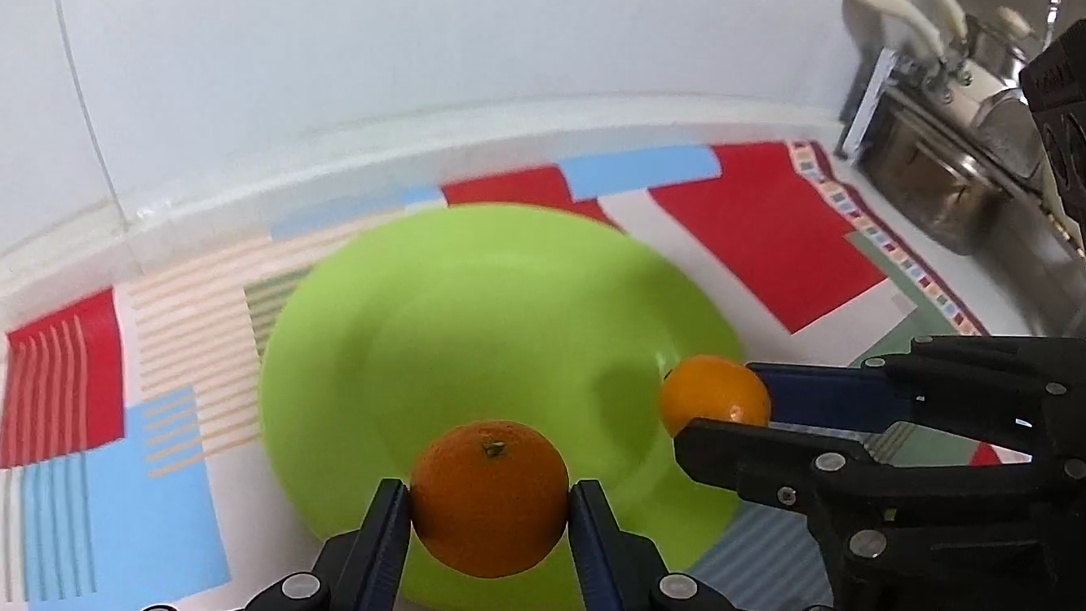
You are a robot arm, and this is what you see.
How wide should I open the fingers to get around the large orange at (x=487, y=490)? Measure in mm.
34 millimeters.
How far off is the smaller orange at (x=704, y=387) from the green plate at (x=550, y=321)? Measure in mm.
122 millimeters.
